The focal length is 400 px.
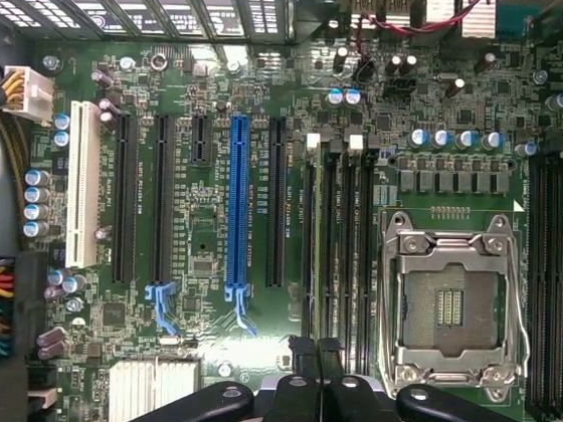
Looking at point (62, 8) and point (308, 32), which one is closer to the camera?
point (62, 8)

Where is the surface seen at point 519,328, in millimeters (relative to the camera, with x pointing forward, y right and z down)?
(214, 132, 65)

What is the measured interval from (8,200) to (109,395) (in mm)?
119

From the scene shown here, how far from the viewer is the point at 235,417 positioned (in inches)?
3.43

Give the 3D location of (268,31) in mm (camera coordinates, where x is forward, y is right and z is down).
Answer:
(205, -7, -94)

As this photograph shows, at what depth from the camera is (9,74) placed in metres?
0.195

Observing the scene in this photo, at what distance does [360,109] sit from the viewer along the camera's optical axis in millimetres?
218

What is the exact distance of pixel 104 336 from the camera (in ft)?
0.726

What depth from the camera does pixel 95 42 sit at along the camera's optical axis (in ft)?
0.727

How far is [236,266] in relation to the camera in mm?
211

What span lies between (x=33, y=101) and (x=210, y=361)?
164mm

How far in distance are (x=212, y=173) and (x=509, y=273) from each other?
173 millimetres

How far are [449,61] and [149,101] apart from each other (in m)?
0.170

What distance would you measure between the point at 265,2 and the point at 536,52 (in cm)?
15.8

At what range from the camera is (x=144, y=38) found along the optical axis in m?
0.218

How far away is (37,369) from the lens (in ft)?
0.720

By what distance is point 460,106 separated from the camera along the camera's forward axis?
0.713 feet

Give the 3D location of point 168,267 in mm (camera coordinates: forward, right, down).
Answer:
(217, -61, 31)

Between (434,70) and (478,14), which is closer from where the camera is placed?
(478,14)

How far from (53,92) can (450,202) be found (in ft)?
0.753

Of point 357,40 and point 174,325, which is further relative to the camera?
point 174,325
